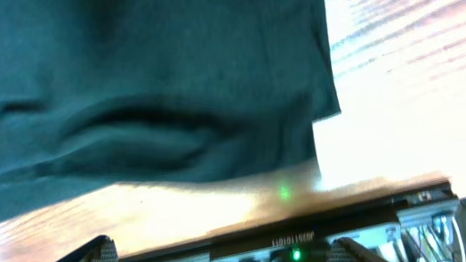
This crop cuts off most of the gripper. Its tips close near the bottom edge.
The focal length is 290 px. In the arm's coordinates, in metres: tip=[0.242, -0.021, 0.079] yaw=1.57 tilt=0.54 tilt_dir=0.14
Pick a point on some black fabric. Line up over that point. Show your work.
Black fabric: at (113, 84)
Going straight down, the gripper lands at: (209, 81)
Error right in the image ~ -0.044 m
Error up in the image ~ 0.007 m
Image right, in the arm's axes = (cos(yaw), sin(yaw)) = (cos(1.57), sin(1.57)) = (0.001, 1.000)
Image up, in the arm's axes = (-sin(yaw), cos(yaw)) = (-1.000, 0.001)
Move = error right * image right + error up * image up = -0.044 * (0.001, 1.000) + 0.007 * (-1.000, 0.001) = (-0.007, -0.044) m
New position = tip + move = (0.242, -0.021) + (-0.007, -0.044) = (0.235, -0.065) m
Length of the move = sqrt((-0.007)**2 + (-0.044)**2) = 0.045 m
Already lined up (within 0.02 m)? 0.045 >= 0.02, so no
